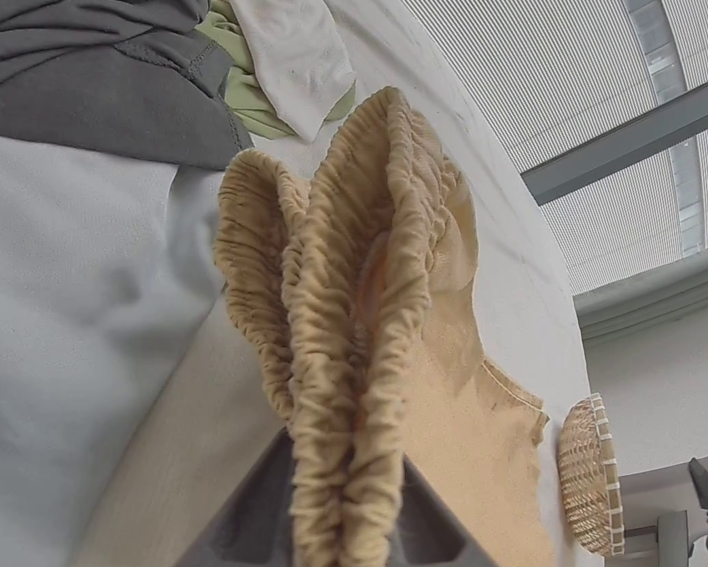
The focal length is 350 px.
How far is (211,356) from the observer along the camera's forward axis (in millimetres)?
148

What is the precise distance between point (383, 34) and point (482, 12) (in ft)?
2.464

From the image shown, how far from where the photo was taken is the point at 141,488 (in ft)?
0.354

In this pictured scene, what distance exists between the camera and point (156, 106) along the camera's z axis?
12.0 centimetres

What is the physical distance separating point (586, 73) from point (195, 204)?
1.437 m

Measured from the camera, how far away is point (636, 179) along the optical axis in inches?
46.41

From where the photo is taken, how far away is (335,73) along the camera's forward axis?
259 mm

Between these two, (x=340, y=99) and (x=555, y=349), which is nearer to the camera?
(x=340, y=99)

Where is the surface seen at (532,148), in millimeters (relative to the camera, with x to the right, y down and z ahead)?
(734, -531, 1290)

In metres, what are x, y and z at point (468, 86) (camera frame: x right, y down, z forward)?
(0.424, -0.695, 1.123)

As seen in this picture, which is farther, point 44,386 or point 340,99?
point 340,99

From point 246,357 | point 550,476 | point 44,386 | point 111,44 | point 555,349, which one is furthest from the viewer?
point 555,349

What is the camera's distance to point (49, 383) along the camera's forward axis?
83 millimetres

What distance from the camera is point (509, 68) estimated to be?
41.10 inches

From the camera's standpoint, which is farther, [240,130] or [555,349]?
[555,349]

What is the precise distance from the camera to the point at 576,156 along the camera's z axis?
124.2cm

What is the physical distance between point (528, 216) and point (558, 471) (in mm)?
714

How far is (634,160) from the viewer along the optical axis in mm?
1093

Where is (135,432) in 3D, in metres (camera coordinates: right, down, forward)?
(-0.080, 0.058, 0.113)

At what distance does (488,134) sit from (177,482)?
3.602 ft

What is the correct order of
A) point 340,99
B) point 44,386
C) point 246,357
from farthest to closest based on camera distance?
point 340,99 → point 246,357 → point 44,386

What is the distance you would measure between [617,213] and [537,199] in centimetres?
40.4

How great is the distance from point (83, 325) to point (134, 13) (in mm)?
133
